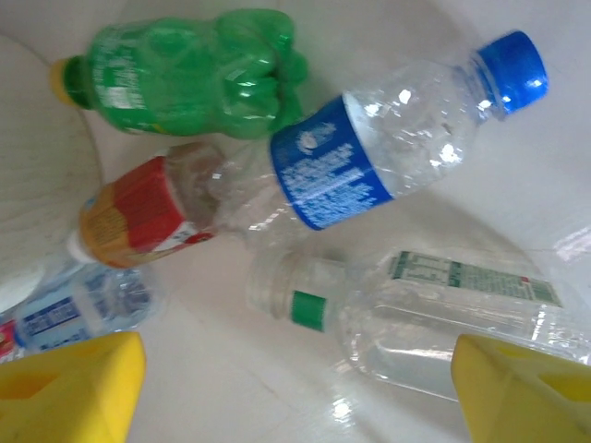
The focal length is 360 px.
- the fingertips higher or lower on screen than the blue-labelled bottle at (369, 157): Lower.
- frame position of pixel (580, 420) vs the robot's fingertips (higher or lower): Lower.
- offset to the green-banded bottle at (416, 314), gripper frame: 0.051 meters right, 0.035 meters down, 0.054 meters forward.
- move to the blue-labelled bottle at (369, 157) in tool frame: 0.029 meters right, 0.029 meters up, 0.075 meters forward.
